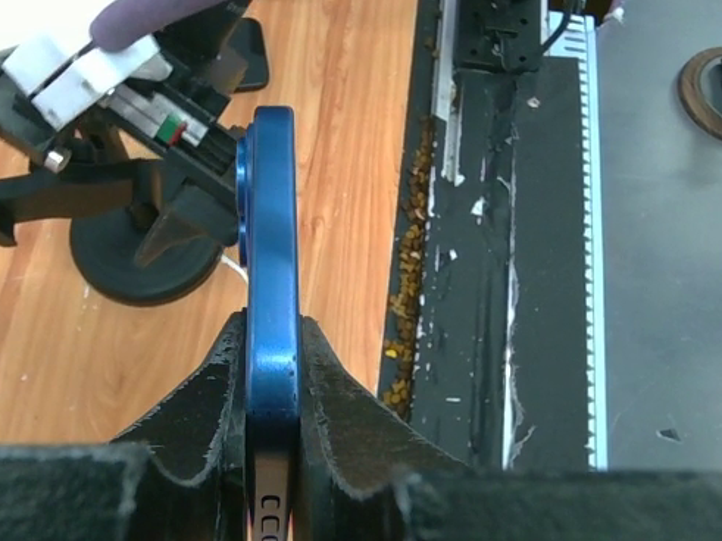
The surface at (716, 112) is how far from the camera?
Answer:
Roughly 533 mm from the viewpoint.
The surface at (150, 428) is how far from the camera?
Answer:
Roughly 81 mm from the viewpoint.
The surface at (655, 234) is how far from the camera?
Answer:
Roughly 501 mm from the viewpoint.
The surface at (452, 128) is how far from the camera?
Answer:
Roughly 516 mm from the viewpoint.
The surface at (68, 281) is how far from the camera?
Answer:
Roughly 433 mm from the viewpoint.
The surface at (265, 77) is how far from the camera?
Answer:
Roughly 505 mm from the viewpoint.
